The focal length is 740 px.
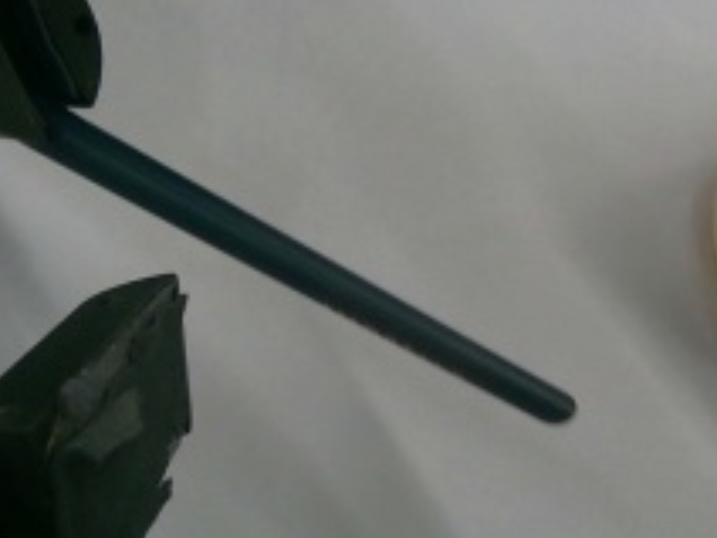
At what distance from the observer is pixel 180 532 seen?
0.468ft

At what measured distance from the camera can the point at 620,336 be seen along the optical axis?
0.605ft

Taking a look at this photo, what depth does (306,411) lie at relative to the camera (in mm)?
159

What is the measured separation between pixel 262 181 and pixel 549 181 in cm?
7.9

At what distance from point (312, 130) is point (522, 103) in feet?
0.21

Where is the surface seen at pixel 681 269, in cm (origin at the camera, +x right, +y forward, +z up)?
(9.0, 19.9, 0.0)

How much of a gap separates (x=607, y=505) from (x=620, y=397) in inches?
1.07

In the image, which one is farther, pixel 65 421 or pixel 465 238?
pixel 465 238

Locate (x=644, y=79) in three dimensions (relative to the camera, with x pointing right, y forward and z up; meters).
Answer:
(0.092, 0.232, 0.061)

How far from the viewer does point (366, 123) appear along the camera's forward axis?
0.20m

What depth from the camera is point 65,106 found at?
0.11 meters

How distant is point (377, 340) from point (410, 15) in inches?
4.19

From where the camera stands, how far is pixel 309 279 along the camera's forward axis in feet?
0.34

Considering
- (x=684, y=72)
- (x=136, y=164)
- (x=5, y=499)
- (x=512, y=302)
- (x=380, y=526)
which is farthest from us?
(x=684, y=72)

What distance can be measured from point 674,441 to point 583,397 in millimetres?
25

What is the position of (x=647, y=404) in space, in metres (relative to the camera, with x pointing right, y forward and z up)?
(0.072, 0.177, -0.033)

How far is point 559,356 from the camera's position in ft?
0.58

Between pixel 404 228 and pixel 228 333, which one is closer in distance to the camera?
pixel 228 333

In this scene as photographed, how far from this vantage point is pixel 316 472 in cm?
15.3

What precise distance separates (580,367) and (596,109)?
86mm

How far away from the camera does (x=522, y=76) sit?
0.721ft

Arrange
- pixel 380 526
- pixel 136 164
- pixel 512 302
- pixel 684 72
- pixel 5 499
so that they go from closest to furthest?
1. pixel 5 499
2. pixel 136 164
3. pixel 380 526
4. pixel 512 302
5. pixel 684 72
